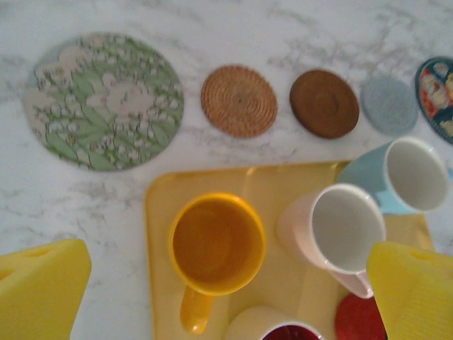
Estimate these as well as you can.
Query: Reading the photo right to left like a line of Arabic text, do you come to the light blue mug before or after the photo's centre?
Result: before
Query: Is it false that the light blue mug sits right of the photo's centre?
Result: no
Query: Discarding the one that sits higher in the picture, which of the light blue mug or the pink handle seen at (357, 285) is kept?
Result: the pink handle
